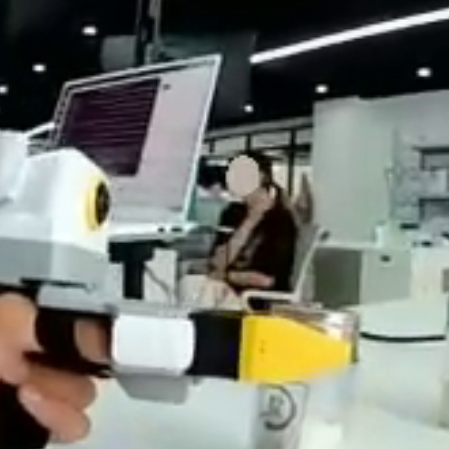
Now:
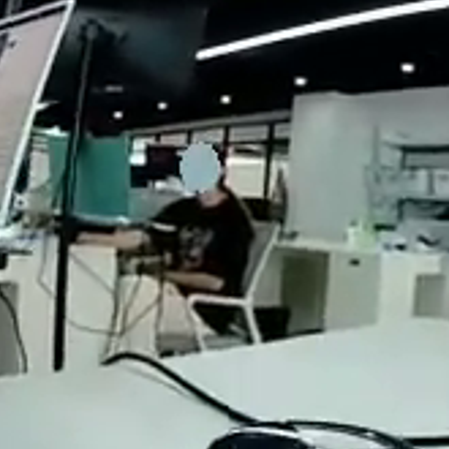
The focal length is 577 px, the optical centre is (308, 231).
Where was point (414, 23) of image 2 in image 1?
[431, 30]
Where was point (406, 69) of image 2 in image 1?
[423, 73]
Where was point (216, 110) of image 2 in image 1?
[238, 119]
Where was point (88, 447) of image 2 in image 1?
hidden
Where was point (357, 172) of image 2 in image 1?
[379, 174]
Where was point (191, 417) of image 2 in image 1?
hidden
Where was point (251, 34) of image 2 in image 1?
[275, 46]
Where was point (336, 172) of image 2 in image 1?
[358, 175]
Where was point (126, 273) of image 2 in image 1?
[186, 273]
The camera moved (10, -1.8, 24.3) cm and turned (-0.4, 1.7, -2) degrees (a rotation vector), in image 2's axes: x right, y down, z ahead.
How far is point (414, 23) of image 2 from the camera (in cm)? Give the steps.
Match in image 1: (431, 30)
Lens distortion: too large to triangulate
Estimated depth ~ 496.8 cm
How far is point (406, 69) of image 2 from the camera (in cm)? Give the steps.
Match in image 1: (423, 73)
Lens distortion: too large to triangulate
Estimated depth ~ 547.0 cm
